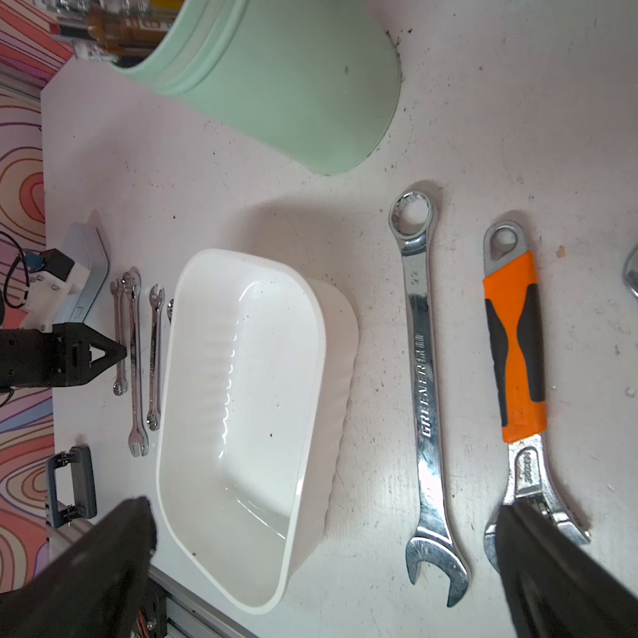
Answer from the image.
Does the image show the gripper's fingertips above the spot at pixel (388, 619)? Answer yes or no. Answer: yes
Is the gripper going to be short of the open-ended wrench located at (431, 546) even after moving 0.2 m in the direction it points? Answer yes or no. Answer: no
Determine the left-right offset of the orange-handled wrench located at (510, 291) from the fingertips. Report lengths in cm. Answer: 10.2 to the right
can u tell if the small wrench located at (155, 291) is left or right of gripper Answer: left
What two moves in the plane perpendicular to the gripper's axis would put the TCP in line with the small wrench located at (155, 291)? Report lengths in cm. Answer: 22.8 to the left and 8.4 down
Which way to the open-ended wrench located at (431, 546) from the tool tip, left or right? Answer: right
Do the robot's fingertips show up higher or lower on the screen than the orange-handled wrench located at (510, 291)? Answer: lower
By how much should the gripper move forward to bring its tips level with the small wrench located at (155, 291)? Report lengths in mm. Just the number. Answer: 351
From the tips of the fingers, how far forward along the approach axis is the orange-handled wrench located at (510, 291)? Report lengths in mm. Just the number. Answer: 134
